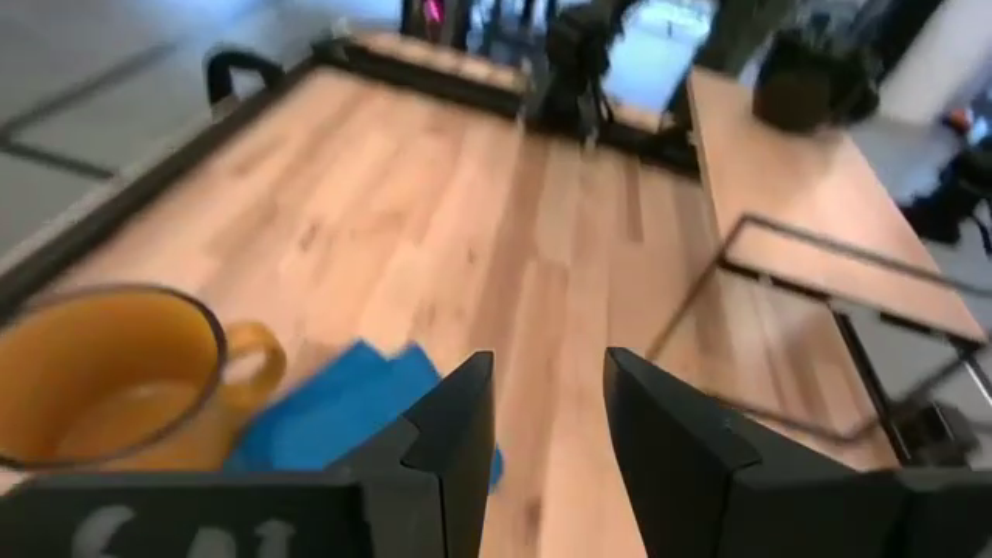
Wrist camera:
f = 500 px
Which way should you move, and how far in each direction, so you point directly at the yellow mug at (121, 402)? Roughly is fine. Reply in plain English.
To face the yellow mug at (121, 402) head-on, the hand should translate 257 millimeters left and 127 millimeters down.

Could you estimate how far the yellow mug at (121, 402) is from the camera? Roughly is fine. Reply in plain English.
The yellow mug at (121, 402) has a depth from the camera of 323 millimeters.

